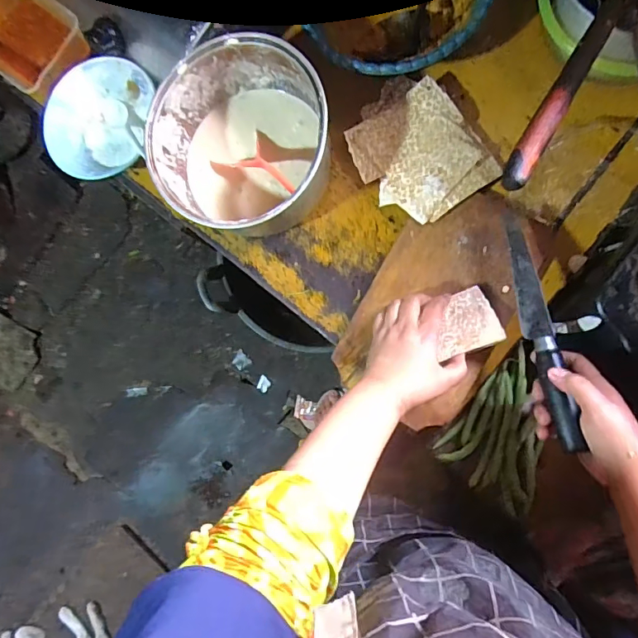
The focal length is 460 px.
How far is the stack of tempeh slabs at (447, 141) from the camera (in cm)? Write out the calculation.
Opposite edges: (414, 85), (488, 184)
Actual size across the view ≈ 14.6 cm
Size in pixels = √((488 − 414)² + (184 − 85)²) = 124 px
Depth = focal length × actual size / size in pixels = 460 × 14.6 / 124 = 54.2 cm
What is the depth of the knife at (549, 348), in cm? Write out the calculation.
Opposite edges: (503, 218), (575, 453)
Actual size across the view ≈ 24.8 cm
Size in pixels = √((575 − 503)² + (453 − 218)²) = 246 px
Depth = focal length × actual size / size in pixels = 460 × 24.8 / 246 = 46.4 cm
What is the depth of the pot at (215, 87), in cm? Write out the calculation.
Opposite edges: (247, 31), (247, 237)
Actual size across the view ≈ 24.0 cm
Size in pixels = 237 − 31 = 206 px
Depth = focal length × actual size / size in pixels = 460 × 24.0 / 206 = 53.6 cm
